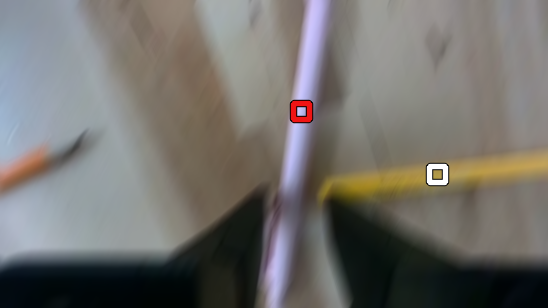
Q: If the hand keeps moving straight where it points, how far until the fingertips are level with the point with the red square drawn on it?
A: about 0.6 cm
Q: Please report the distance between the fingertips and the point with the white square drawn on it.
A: about 5.6 cm
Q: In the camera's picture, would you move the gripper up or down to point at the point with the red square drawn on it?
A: up
